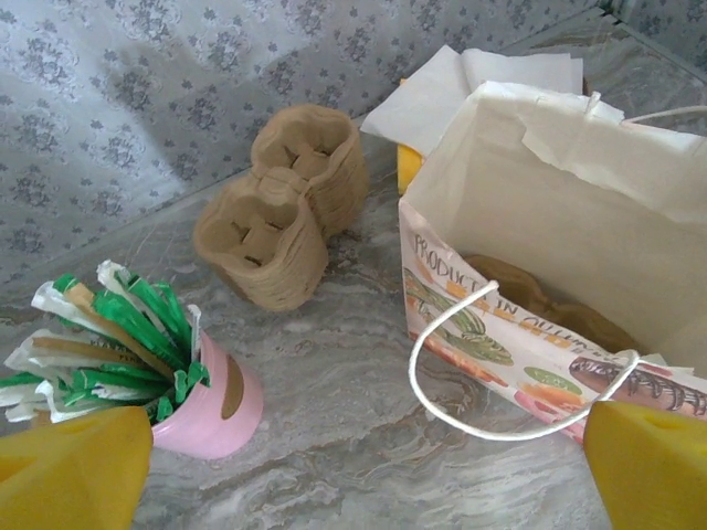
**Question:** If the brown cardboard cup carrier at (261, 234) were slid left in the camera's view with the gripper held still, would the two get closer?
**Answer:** no

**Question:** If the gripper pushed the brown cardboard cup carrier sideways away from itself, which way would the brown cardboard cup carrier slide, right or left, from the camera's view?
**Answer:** left

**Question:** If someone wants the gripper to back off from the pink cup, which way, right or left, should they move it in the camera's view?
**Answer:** right

